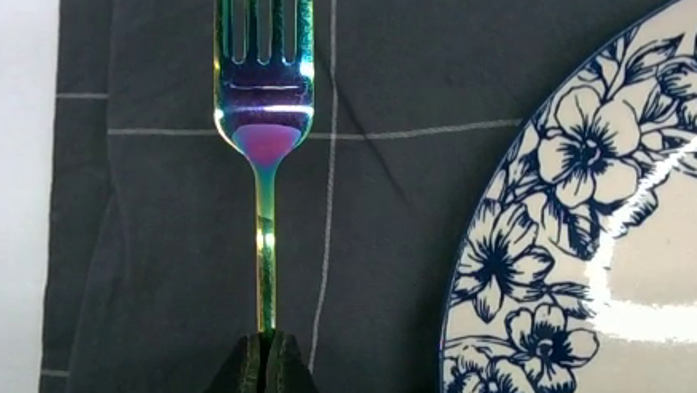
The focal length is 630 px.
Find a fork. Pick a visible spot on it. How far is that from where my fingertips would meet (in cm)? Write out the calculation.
Where the fingertips would meet: at (269, 353), depth ≈ 14.9 cm
Fork: at (262, 95), depth ≈ 15.4 cm
Ahead = object depth - fingertip depth = 15.4 - 14.9 = 0.5 cm
Right of the fingertips ≈ -0.2 cm
Down from the fingertips ≈ -6.2 cm
Distance = √(ahead² + right² + down²) = √(0.5² + (-0.2)² + (-6.2)²) = 6.2 cm
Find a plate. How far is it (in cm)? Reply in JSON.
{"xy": [619, 337], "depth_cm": 16.2}
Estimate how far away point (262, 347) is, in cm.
14.0
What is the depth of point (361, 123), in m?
0.18
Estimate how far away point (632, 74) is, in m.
0.16
